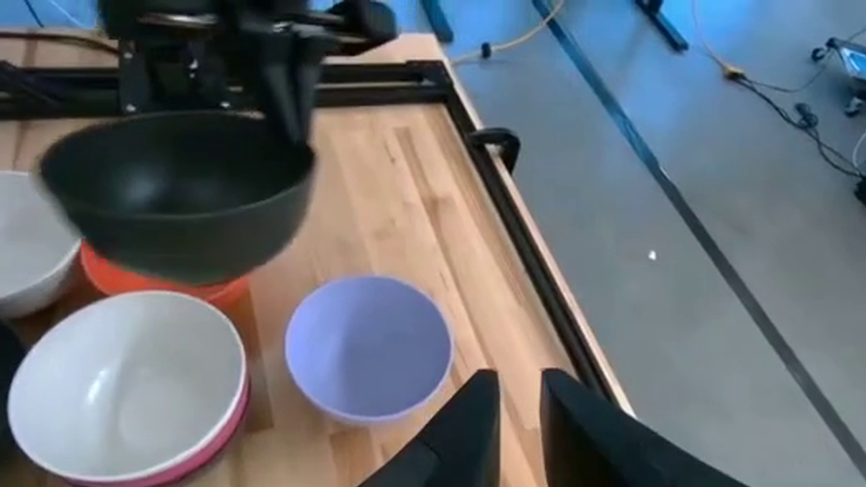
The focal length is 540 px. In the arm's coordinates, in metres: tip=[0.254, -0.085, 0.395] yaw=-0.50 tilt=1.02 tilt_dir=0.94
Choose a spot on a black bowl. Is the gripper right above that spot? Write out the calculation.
Black bowl: at (179, 188)
Going straight down, the gripper lands: below the image
Error right in the image ≈ -0.183 m
Error up in the image ≈ 0.234 m
Image right, in the arm's axes = (cos(yaw), sin(yaw)) = (cos(-0.50), sin(-0.50)) = (0.878, -0.479)
Image up, in the arm's axes = (-sin(yaw), cos(yaw)) = (0.479, 0.878)
Move = error right × image right + error up × image up = -0.183 × (0.878, -0.479) + 0.234 × (0.479, 0.878) = (-0.049, 0.293) m
Goal = tip + move = (0.254, -0.085) + (-0.049, 0.293) = (0.205, 0.208) m
Distance to move = √((-0.049)² + 0.293²) = 0.297 m
Lined up (within 0.02 m)? 0.297 ≥ 0.02, so no
